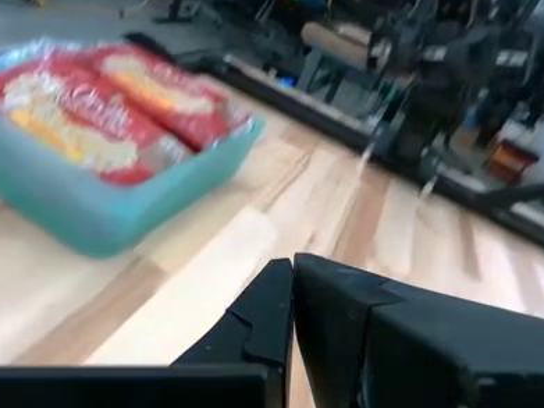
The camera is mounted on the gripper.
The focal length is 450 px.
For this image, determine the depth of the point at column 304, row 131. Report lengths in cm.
Somewhere near 75.3 centimetres.
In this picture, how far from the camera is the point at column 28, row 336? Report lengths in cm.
Roughly 23.8 centimetres.
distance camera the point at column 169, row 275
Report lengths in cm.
Roughly 32.2 centimetres.
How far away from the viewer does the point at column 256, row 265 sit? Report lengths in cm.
Around 38.0 centimetres.
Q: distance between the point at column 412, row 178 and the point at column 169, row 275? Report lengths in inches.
It's about 20.0 inches.
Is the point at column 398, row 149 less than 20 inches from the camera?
nope
